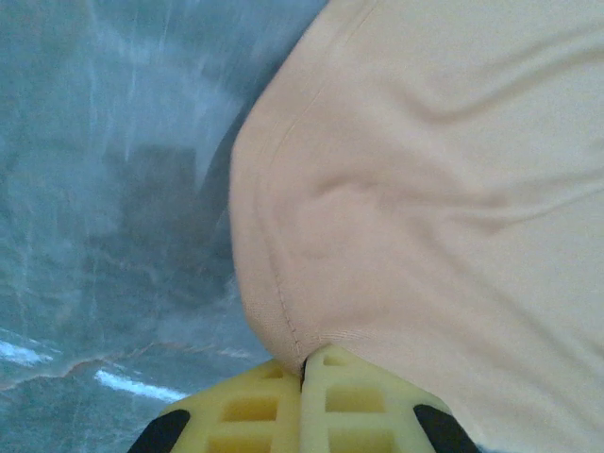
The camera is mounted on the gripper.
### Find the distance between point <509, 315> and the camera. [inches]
8 in

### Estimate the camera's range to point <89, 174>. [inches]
5 in

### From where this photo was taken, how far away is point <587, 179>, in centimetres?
20 cm

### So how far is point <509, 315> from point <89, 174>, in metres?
0.21 m

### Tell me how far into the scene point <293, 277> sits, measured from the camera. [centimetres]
15 cm

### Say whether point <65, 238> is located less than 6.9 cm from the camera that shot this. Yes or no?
no

